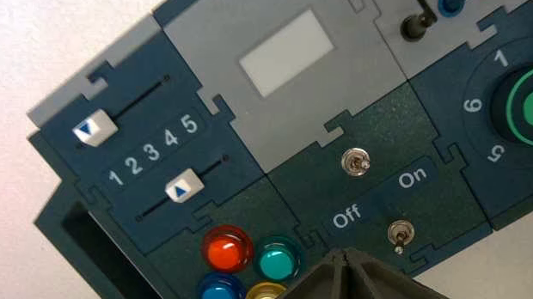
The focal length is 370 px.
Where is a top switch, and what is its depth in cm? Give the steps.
Position in the image: (94, 129)
Edges: (81, 140), (110, 118)
Size in the image = √((110 - 81)² + (140 - 118)²) = 36 px
Real size ≈ 1.9 cm
Depth = focal length × real size / size in the image = 370 × 1.9 / 36 = 19.5 cm
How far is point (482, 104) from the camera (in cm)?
20.9
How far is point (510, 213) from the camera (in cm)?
22.8
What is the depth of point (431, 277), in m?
0.333
